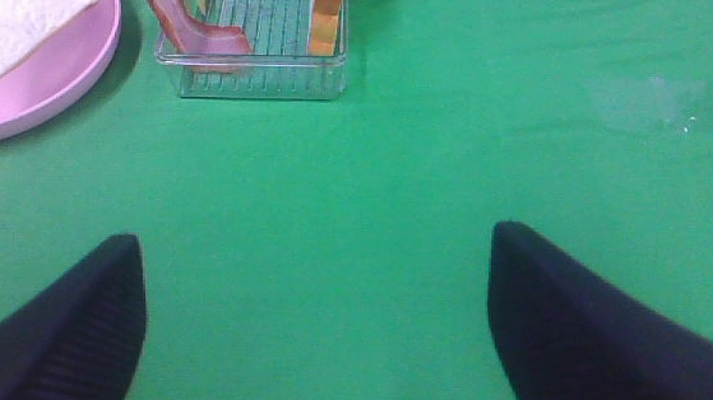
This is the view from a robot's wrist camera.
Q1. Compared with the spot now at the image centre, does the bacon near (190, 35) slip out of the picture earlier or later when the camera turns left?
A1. Later.

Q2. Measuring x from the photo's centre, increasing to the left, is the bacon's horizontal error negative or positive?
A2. Positive.

